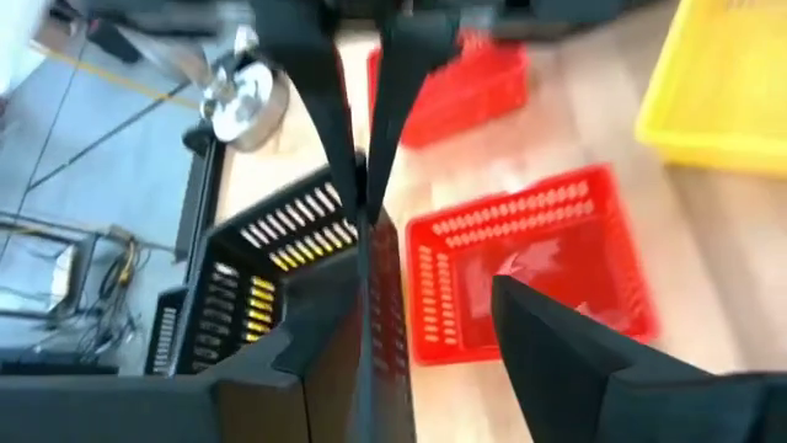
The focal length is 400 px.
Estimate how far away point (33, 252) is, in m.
2.662
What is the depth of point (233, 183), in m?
0.581
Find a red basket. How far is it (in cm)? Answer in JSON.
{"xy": [542, 234], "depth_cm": 31.0}
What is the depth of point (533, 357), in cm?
8.4
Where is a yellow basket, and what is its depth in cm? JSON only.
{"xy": [711, 121], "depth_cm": 27.7}
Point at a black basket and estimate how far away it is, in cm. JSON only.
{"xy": [170, 299], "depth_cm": 47.8}
